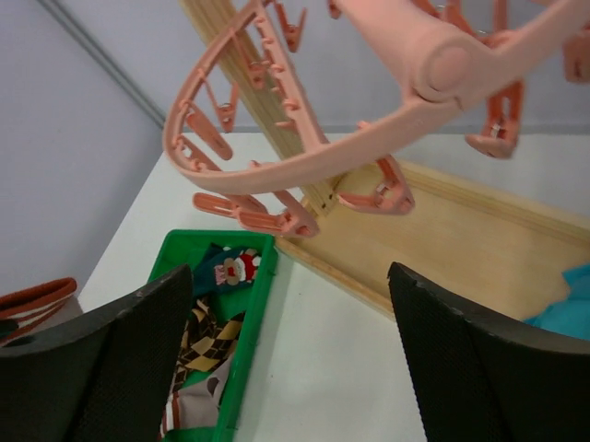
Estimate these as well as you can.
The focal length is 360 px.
what's the side-to-side gap from the fingers to the bright teal cloth at (566, 317)
Use inches. Digits only. Use signs: + is right. -> +7.8
What depth would a depth sensor at the camera report for the bright teal cloth at (566, 317) (inches)? Digits only. -> 10.1
